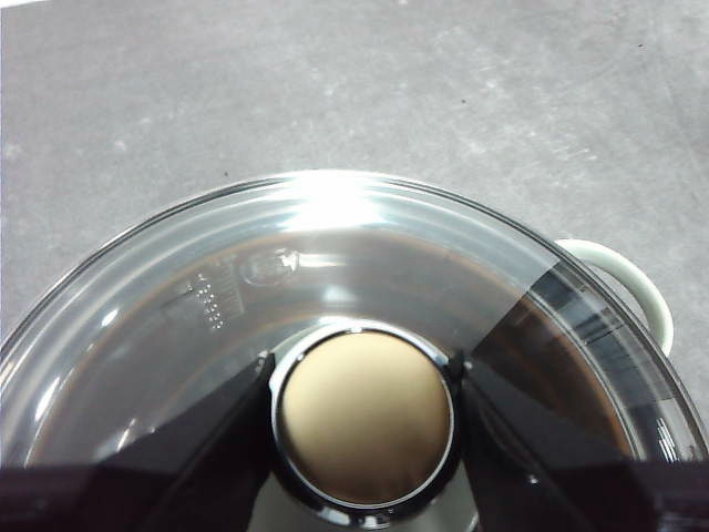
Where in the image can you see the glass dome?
(334,255)

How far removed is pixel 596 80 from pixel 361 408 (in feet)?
1.66

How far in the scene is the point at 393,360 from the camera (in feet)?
0.37

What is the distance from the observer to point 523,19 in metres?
0.56

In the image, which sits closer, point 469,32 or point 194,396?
point 194,396

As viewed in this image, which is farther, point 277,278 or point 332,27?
point 332,27

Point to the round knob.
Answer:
(365, 416)

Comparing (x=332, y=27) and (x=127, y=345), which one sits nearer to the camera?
(x=127, y=345)

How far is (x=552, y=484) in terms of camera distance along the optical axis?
8.0cm

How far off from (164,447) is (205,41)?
492mm

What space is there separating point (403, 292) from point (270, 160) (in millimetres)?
236

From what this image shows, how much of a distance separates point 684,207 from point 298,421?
428 mm

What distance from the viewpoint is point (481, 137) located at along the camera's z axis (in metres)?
0.45

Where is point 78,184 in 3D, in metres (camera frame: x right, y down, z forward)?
(-0.218, -0.063, 0.387)

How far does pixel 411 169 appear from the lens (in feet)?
1.39

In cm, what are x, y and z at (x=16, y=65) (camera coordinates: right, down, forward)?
(-31.5, -18.2, 45.6)

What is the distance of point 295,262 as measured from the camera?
8.57 inches

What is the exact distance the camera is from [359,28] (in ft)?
1.72

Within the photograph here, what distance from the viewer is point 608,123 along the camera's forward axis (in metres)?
0.47
